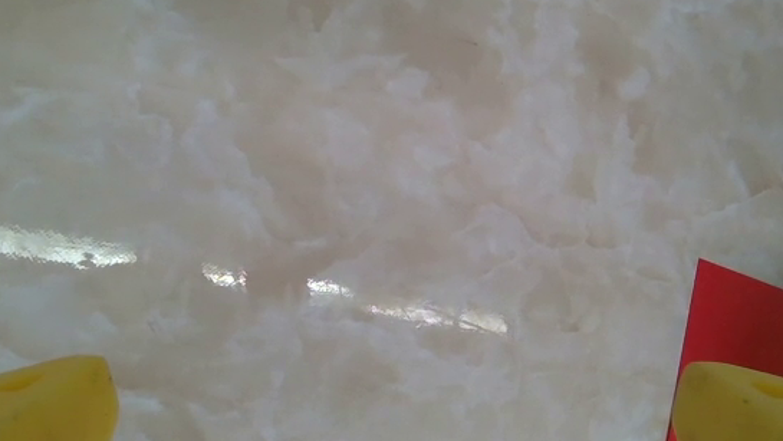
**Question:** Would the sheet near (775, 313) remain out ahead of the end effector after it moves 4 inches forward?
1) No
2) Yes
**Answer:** 2) Yes

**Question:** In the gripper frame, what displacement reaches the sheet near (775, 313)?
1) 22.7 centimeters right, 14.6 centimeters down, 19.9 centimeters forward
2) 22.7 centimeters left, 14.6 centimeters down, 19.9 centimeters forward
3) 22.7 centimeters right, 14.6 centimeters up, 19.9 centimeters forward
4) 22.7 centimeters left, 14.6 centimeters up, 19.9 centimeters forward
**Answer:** 1) 22.7 centimeters right, 14.6 centimeters down, 19.9 centimeters forward

